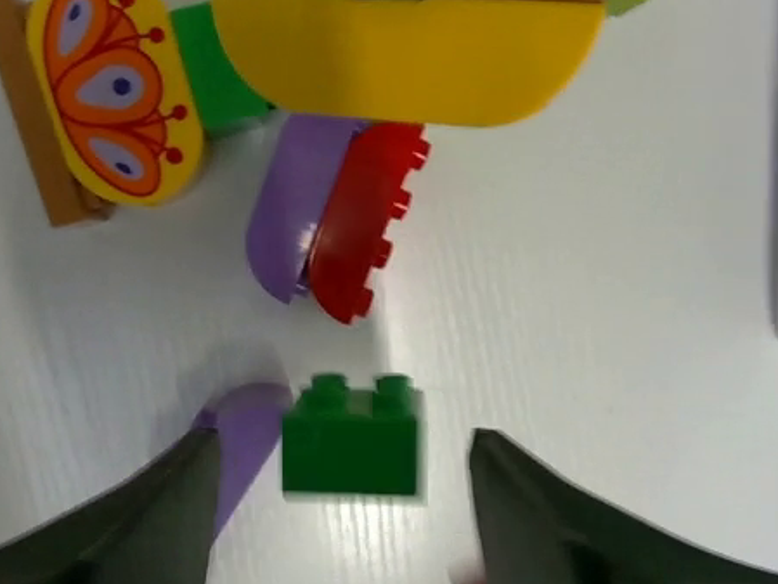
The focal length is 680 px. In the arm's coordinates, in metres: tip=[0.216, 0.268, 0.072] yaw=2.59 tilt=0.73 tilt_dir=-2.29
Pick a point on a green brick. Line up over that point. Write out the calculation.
Green brick: at (350, 441)
Spot straight below the gripper: (344, 445)
Error right in the picture ≈ 0.001 m
Error up in the picture ≈ 0.002 m
Picture right, in the arm's axes = (cos(yaw), sin(yaw)) = (cos(2.59), sin(2.59)) = (-0.852, 0.524)
Picture up, in the arm's axes = (-sin(yaw), cos(yaw)) = (-0.524, -0.852)
Move = error right * picture right + error up * picture up = 0.001 * (-0.852, 0.524) + 0.002 * (-0.524, -0.852) = (-0.002, -0.001) m
Goal = tip + move = (0.216, 0.268) + (-0.002, -0.001) = (0.214, 0.267) m
Length of the move = sqrt((-0.002)^2 + (-0.001)^2) = 0.002 m
Lined up before moving (within 0.02 m)? 0.002 < 0.02, so yes
